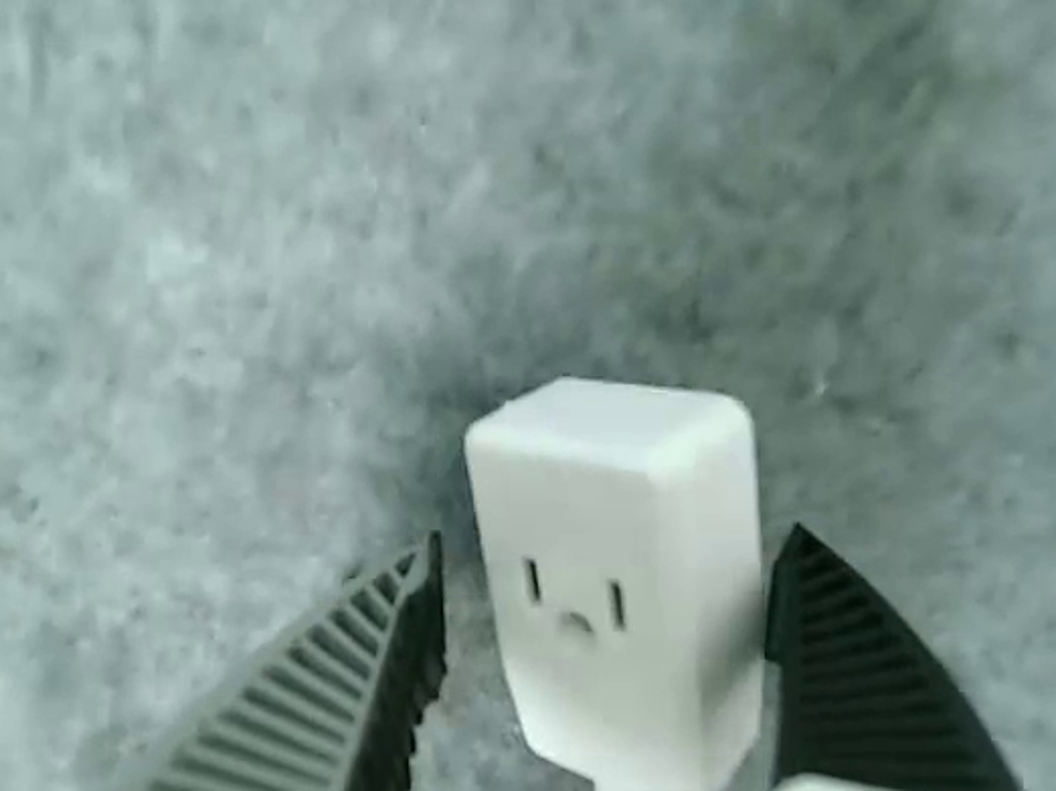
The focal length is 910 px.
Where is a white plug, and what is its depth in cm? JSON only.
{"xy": [616, 490], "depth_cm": 9.3}
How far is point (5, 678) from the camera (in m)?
0.125
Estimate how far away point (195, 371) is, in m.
0.117
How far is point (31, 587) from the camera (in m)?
0.122
